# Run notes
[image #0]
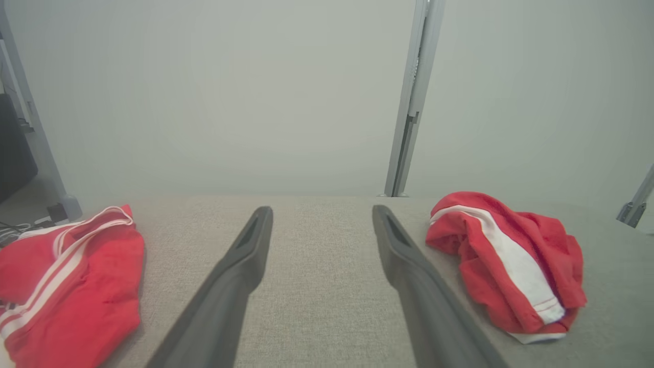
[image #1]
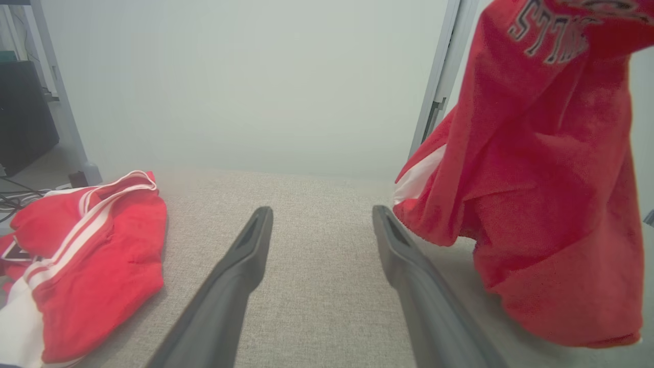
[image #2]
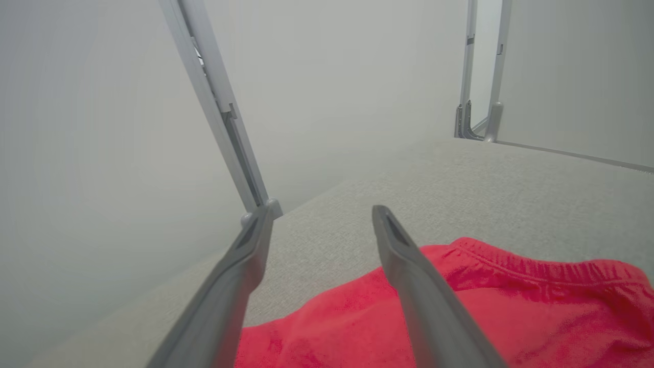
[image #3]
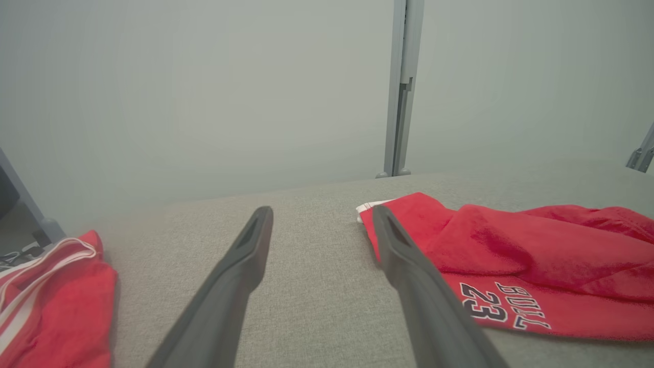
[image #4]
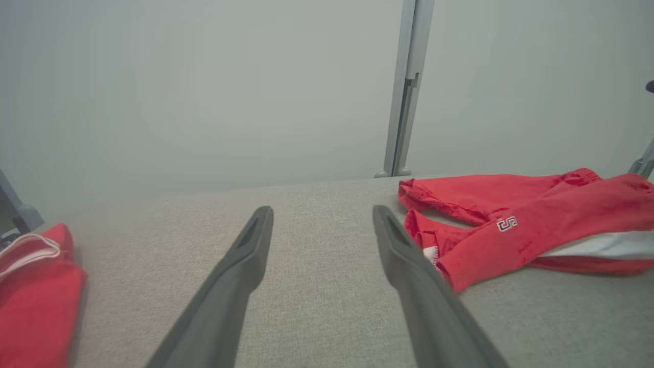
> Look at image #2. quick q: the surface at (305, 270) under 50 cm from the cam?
yes
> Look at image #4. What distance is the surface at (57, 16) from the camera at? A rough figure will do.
41 cm
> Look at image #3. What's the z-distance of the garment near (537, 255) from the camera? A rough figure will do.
21 cm
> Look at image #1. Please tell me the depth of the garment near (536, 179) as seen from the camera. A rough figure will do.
16 cm
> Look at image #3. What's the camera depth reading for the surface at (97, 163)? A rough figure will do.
57 cm
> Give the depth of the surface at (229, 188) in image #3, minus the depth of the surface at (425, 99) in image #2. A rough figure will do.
-26 cm
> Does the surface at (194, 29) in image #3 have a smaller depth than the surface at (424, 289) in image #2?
no
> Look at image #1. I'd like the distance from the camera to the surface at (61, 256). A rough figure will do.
18 cm
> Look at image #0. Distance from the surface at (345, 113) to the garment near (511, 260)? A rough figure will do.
55 cm
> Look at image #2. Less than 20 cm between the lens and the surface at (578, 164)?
no
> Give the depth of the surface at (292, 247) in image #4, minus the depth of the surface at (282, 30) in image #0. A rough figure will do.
-33 cm
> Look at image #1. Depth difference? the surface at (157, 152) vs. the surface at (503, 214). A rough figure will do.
50 cm
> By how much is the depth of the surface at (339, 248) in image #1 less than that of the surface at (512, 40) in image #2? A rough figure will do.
59 cm
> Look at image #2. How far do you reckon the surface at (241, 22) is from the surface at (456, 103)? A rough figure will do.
91 cm
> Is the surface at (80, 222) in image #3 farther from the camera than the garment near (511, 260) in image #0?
yes
